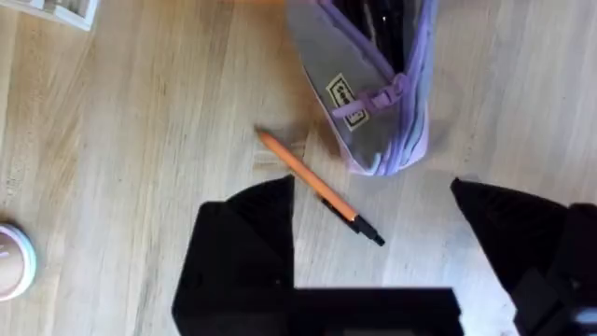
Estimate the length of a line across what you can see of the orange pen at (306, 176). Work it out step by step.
True size ~ 15.4 cm
Edge pixels: (256, 131), (381, 244)
Apparent size = sqrt((381 - 256)**2 + (244 - 131)**2) = 169 px
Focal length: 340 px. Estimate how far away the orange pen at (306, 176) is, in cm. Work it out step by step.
Depth = focal length * true size / apparent size = 340 * 15.4 / 169 = 31.0 cm
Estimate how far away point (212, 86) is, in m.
0.32
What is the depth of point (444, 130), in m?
0.29
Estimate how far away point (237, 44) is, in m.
0.32
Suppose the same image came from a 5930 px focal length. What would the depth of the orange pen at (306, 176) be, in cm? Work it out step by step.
Depth = focal length * true size / apparent size = 5930 * 15.4 / 169 = 540.4 cm
